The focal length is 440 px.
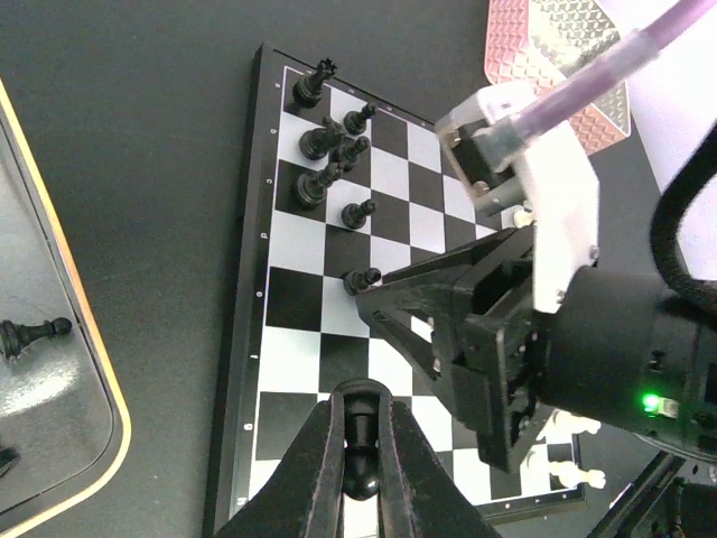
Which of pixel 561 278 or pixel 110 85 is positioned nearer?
pixel 561 278

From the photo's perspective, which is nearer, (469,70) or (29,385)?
(29,385)

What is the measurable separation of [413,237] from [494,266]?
12.3 centimetres

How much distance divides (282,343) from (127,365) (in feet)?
0.232

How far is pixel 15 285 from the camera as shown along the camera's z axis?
177 mm

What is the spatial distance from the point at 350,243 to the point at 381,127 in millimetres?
93

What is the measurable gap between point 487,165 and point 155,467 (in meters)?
0.126

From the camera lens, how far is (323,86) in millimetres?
278

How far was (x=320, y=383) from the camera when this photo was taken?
0.229 metres

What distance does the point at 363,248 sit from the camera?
0.265m

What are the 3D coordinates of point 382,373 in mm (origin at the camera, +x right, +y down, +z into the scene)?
(13, 58, 251)

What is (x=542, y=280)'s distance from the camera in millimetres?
151

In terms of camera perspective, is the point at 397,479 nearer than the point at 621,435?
Yes

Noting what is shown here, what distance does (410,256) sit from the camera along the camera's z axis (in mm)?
285

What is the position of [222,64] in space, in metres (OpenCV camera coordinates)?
(-0.082, -0.122, 0.259)

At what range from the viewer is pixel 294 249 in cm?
23.8

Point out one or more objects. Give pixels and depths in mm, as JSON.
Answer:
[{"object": "gold-rimmed tin", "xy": [78, 370], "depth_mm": 182}]

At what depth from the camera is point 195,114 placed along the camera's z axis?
0.794 ft
